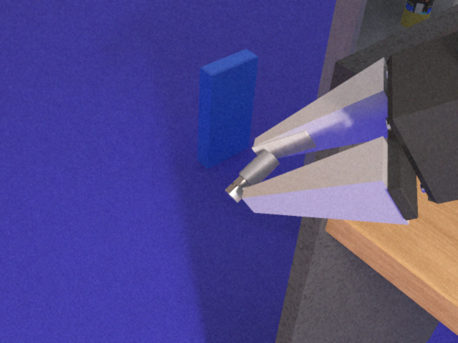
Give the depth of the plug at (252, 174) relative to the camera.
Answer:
approx. 0.30 m
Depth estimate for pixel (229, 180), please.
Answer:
approx. 1.69 m
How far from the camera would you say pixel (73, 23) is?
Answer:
approx. 2.34 m
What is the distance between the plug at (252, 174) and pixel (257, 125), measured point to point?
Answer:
approx. 1.61 m
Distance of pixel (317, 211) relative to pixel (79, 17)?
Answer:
approx. 2.32 m
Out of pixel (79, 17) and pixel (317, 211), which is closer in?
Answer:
pixel (317, 211)
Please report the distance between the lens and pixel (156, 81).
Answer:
approx. 2.06 m
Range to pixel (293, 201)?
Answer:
approx. 0.27 m
